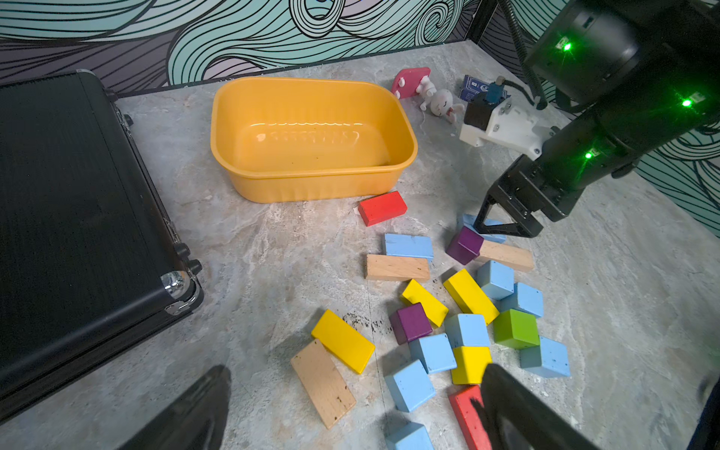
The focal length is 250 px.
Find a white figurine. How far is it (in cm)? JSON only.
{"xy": [441, 104], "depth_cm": 45.1}
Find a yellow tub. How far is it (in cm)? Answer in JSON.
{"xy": [308, 139], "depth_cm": 38.5}
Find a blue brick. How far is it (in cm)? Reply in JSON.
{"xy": [411, 388], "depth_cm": 22.2}
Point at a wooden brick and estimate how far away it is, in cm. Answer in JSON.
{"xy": [321, 378], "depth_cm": 21.4}
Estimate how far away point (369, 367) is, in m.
0.252
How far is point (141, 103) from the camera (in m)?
0.370
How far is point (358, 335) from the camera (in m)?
0.251
